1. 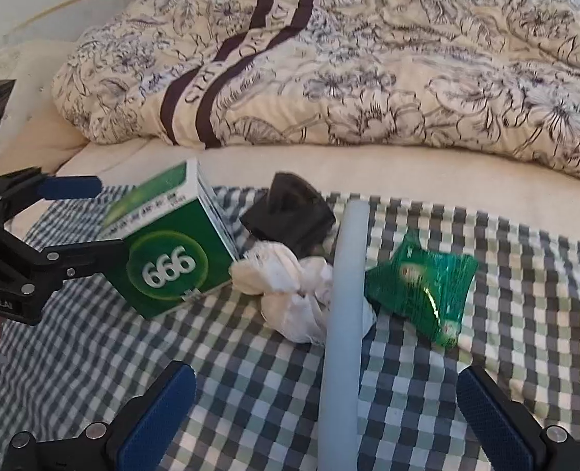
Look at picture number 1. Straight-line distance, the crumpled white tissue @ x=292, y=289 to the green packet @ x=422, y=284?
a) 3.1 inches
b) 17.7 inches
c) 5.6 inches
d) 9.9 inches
a
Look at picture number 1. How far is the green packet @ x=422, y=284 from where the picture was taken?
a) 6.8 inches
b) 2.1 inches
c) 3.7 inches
a
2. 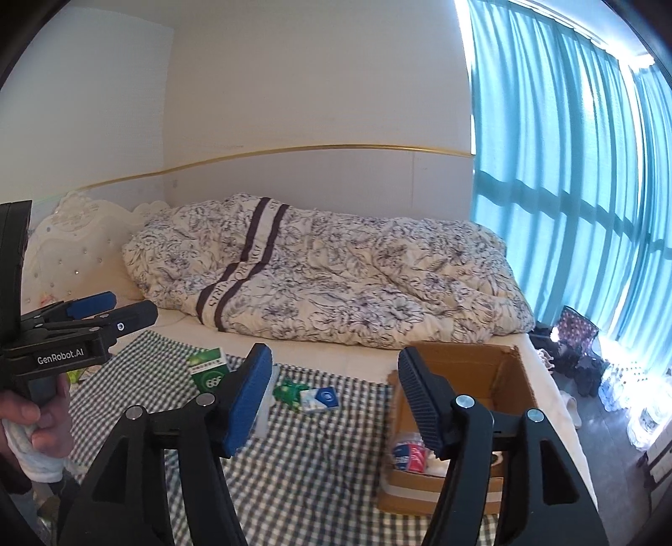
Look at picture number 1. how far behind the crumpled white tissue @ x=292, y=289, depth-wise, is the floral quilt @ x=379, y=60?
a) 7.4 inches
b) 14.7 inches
a
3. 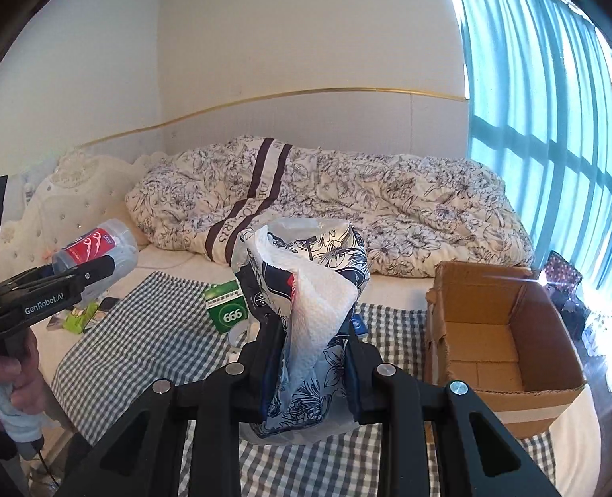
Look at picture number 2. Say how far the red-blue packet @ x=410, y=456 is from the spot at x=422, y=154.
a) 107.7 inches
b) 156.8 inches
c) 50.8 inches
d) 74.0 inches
c
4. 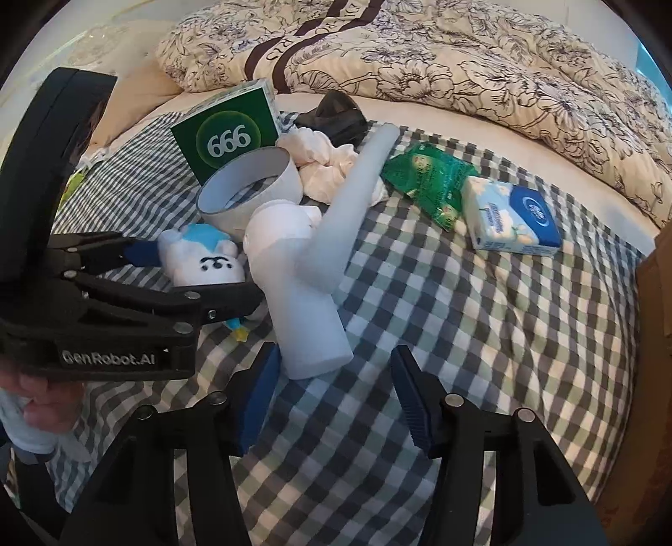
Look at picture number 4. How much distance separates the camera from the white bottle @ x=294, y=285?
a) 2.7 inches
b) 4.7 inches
b
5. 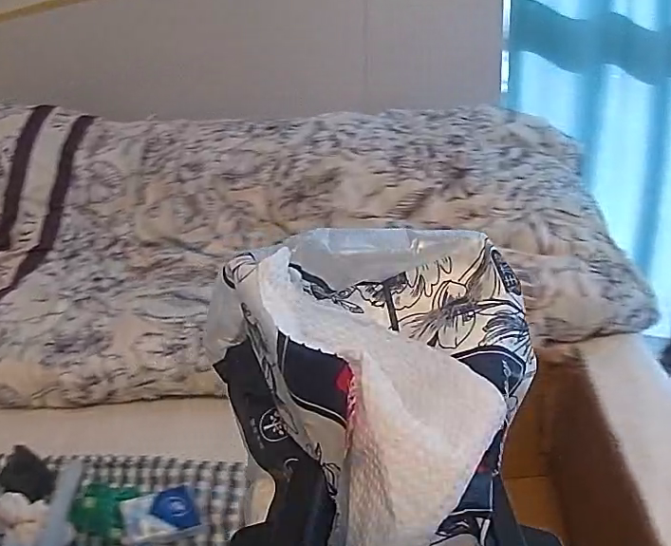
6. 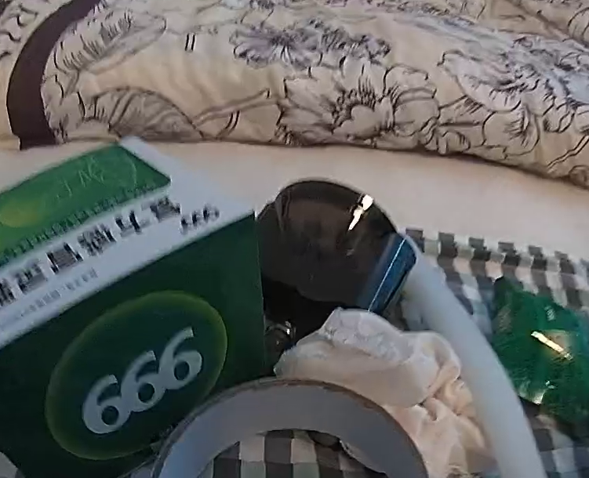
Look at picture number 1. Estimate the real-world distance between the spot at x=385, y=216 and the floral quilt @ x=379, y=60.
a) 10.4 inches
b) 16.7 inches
a
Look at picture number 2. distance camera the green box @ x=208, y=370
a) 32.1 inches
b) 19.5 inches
b
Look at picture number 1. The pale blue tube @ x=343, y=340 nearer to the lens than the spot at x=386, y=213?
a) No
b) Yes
b
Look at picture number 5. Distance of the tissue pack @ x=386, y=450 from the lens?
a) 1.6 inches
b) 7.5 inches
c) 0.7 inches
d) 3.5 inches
d
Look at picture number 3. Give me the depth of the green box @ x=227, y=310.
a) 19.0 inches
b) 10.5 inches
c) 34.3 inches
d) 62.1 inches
a
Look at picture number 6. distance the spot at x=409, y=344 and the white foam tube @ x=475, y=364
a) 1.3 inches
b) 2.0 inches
a
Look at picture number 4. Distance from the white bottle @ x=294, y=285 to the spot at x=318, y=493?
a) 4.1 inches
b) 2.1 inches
a
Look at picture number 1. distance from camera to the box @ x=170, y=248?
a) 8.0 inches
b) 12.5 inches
a
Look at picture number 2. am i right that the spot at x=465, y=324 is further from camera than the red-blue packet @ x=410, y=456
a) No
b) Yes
b
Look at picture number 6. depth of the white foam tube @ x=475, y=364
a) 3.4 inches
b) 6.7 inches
b
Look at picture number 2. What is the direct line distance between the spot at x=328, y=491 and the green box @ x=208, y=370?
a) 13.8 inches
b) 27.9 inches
a
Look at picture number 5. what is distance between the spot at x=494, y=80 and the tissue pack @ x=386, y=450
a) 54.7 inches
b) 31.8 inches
a
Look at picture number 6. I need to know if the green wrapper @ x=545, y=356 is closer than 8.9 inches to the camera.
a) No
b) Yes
b
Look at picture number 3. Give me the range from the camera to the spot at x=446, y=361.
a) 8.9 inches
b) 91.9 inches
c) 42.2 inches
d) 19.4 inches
a
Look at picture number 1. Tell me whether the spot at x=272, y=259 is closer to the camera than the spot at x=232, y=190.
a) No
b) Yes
b
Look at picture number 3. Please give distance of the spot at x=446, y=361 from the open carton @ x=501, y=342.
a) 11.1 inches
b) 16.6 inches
a
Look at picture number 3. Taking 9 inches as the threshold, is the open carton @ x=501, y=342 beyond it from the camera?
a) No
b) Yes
b
